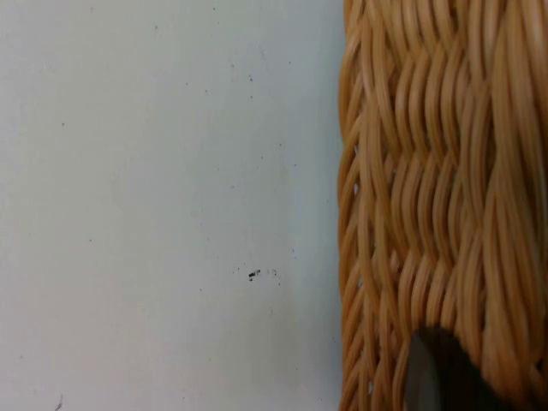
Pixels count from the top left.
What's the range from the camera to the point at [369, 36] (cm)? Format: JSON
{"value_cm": 13.5}
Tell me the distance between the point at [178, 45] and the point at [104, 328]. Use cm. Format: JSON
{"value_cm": 11.7}
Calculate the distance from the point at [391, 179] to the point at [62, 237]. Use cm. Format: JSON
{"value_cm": 12.1}
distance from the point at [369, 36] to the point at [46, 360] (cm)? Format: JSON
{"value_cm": 15.5}
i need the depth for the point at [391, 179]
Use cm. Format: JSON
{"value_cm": 13.8}
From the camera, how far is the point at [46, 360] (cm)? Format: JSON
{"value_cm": 19.1}
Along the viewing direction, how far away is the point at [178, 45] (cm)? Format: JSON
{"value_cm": 21.6}
